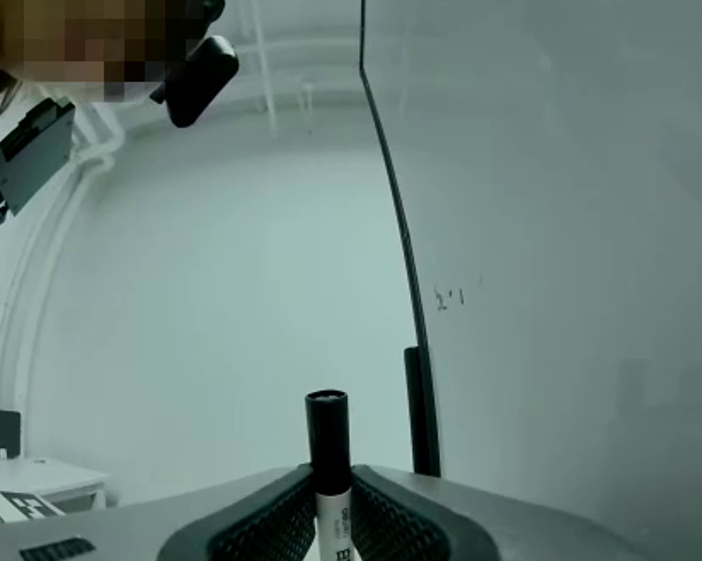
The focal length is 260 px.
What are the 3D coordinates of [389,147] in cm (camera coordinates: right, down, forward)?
(5.5, -19.0, 36.0)

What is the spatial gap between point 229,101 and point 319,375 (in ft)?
8.136

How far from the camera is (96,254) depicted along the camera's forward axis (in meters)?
1.422

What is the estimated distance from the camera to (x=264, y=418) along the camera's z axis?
109.4 centimetres

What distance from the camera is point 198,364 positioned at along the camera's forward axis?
117.5 centimetres

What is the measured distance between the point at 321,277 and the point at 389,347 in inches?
21.34

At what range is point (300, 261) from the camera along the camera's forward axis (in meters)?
1.494

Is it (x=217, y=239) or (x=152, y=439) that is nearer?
(x=152, y=439)

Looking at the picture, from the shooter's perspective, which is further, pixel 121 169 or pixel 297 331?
pixel 121 169

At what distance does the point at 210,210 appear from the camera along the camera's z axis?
162.5 cm

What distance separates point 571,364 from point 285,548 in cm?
13.5

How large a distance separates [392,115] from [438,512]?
1.362ft

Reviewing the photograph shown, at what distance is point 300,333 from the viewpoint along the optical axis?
4.272 ft

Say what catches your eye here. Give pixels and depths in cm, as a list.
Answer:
- whiteboard marker (331, 553): 7.6 cm

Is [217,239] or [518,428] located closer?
[518,428]

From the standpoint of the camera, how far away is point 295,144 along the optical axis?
1.997 m

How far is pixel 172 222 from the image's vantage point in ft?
5.133

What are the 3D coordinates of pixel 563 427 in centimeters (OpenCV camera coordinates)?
(9.6, 6.0, 8.5)
